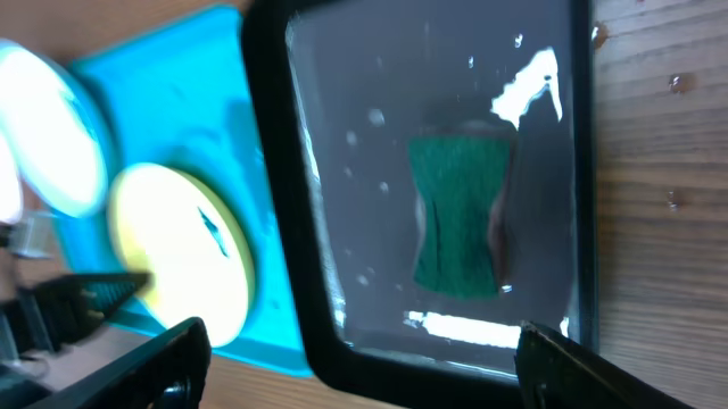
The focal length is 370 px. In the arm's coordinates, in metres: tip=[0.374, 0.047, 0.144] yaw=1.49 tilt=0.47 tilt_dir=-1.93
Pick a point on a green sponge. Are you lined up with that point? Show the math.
Green sponge: pixel (457, 216)
Spot straight below the gripper: (462, 207)
Gap right in the picture ≈ -0.003 m
Gap up in the picture ≈ -0.005 m
Picture right, in the arm's axes = (cos(yaw), sin(yaw)) = (cos(1.49), sin(1.49)) = (0.081, 0.997)
Picture up, in the arm's axes = (-sin(yaw), cos(yaw)) = (-0.997, 0.081)
Move = gap right · picture right + gap up · picture up = -0.003 · (0.081, 0.997) + (-0.005) · (-0.997, 0.081) = (0.005, -0.003) m
Goal = tip + move = (0.374, 0.047) + (0.005, -0.003) = (0.379, 0.044) m
Distance to move = √(0.005² + (-0.003)²) = 0.006 m
Lined up (within 0.02 m)? 0.006 < 0.02, so yes
